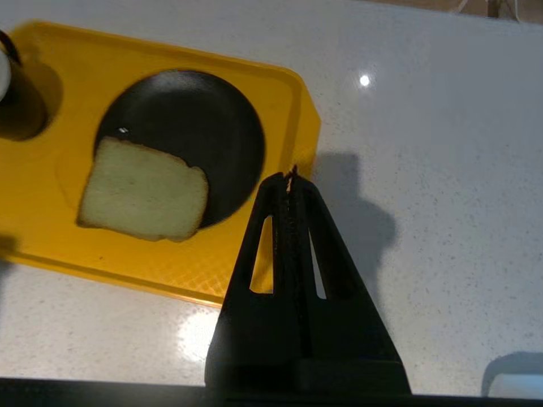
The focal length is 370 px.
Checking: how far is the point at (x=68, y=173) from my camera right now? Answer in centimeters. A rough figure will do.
43 centimeters.
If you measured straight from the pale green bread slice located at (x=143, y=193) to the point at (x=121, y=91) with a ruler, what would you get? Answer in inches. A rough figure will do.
Around 6 inches, point to point.
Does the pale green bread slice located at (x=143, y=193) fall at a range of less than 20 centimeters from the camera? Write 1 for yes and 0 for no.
0
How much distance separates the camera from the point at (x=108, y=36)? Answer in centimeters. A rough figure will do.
The camera is 44 centimeters from the point at (x=108, y=36).
